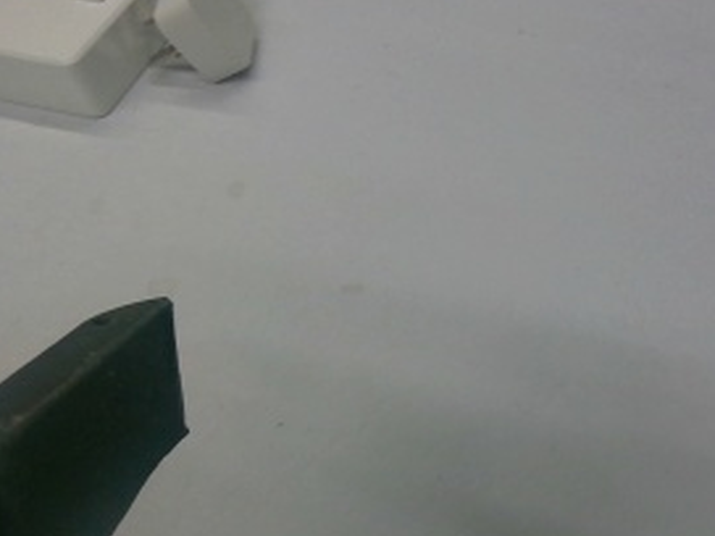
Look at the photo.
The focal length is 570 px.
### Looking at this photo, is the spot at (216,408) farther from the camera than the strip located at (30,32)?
no

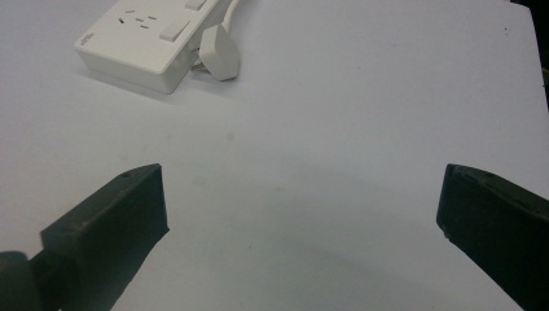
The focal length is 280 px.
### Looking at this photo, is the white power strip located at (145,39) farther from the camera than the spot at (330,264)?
yes

